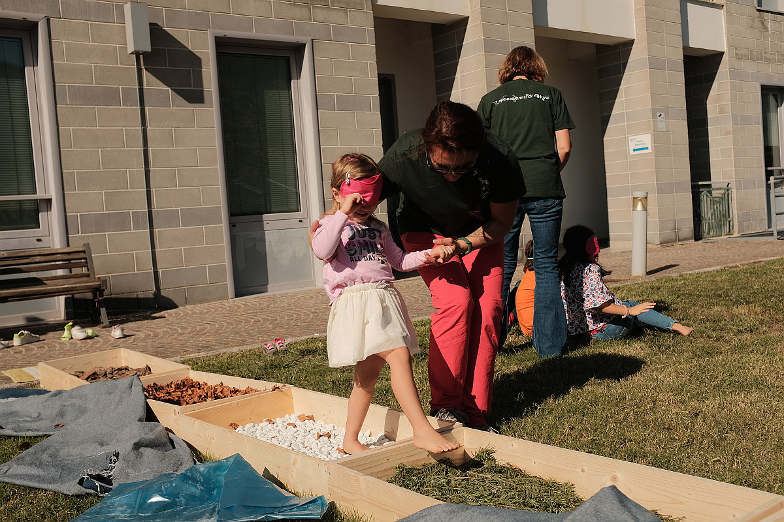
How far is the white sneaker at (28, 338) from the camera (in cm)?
792.2
